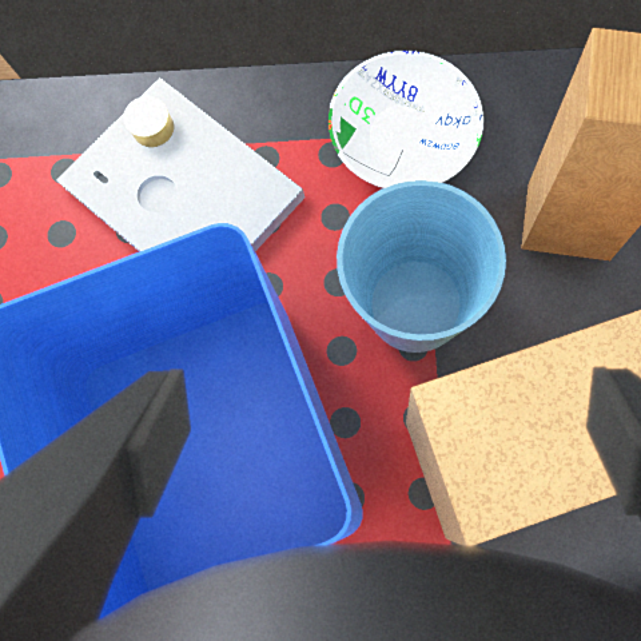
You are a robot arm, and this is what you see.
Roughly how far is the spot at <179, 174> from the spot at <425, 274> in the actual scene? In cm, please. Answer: 17
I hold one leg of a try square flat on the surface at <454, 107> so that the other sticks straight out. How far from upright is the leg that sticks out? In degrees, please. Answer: 41
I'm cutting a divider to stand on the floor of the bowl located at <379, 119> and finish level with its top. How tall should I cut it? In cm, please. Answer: 2
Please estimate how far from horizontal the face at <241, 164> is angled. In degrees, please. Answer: 0
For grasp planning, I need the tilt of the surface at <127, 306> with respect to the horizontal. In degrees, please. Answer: 90
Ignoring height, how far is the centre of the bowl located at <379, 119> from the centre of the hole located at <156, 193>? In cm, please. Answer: 17
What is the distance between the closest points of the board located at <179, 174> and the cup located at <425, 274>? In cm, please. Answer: 7
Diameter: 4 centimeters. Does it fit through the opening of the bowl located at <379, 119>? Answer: Yes
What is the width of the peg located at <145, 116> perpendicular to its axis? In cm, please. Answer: 3
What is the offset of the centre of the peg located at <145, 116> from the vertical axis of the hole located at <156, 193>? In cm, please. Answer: 5
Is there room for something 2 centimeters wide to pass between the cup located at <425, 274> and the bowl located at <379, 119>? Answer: Yes
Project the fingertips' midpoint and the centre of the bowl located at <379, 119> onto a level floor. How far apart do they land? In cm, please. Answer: 23
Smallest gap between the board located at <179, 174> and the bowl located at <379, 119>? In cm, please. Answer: 3
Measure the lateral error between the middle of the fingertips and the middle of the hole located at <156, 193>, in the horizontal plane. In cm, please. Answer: 23
